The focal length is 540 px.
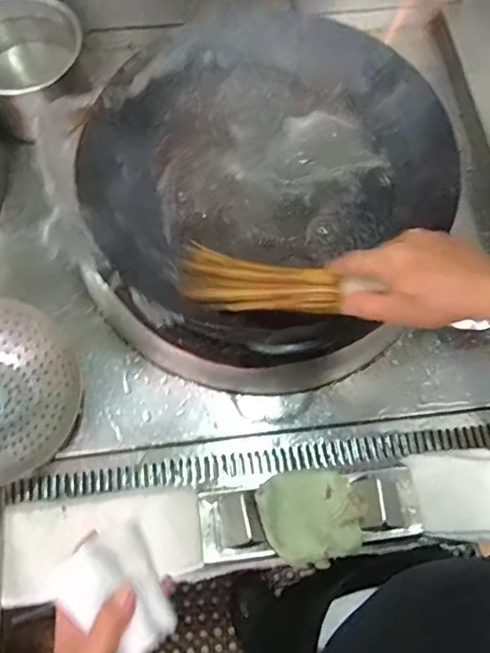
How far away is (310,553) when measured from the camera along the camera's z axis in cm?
60.1

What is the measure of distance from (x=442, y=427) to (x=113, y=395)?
46.2 cm

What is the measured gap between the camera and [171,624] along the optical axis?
1.444 ft

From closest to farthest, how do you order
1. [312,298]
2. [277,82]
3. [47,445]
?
[312,298] → [47,445] → [277,82]

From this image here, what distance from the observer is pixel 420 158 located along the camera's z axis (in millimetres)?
658

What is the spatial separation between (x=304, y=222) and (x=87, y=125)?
0.964 feet

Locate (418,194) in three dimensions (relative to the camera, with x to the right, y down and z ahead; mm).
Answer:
(211, -161, 652)

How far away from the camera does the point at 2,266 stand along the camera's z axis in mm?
821

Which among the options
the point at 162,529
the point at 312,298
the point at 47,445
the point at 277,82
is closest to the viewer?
the point at 312,298

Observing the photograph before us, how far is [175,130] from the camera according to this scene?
0.713 m

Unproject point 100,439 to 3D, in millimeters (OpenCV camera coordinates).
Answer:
(-196, 154, 727)

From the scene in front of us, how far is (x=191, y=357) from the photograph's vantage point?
0.703 m

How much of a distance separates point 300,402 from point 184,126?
41.1 cm

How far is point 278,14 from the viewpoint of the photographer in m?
0.721

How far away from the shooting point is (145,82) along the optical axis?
2.240 ft

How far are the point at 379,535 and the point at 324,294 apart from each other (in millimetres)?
288

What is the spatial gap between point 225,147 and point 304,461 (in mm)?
443

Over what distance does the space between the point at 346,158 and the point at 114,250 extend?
336 mm

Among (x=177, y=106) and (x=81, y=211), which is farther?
(x=177, y=106)

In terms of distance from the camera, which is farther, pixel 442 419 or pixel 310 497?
pixel 442 419

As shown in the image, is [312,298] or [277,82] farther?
[277,82]

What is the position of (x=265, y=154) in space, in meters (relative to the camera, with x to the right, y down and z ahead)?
(0.028, -0.238, 0.736)

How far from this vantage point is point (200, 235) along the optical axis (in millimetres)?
689
